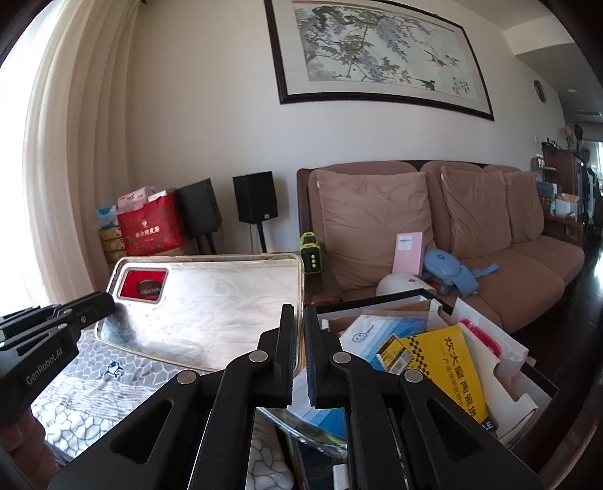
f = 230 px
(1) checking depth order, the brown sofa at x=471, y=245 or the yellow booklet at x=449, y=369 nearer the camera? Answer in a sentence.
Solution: Of the yellow booklet at x=449, y=369 and the brown sofa at x=471, y=245, the one nearer the lens is the yellow booklet.
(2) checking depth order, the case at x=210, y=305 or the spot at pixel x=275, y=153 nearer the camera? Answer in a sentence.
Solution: Of the spot at pixel x=275, y=153 and the case at x=210, y=305, the one nearer the lens is the case at x=210, y=305.
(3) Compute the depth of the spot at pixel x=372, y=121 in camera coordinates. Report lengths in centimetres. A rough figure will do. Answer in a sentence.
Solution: The depth of the spot at pixel x=372, y=121 is 113 centimetres.
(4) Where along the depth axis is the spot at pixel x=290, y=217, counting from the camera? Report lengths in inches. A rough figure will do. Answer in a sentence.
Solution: In camera coordinates, the spot at pixel x=290, y=217 has a depth of 49 inches.
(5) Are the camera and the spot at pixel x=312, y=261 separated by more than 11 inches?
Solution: Yep.
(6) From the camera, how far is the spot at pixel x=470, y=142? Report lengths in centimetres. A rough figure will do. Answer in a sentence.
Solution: From the viewpoint of this photo, the spot at pixel x=470, y=142 is 118 centimetres away.
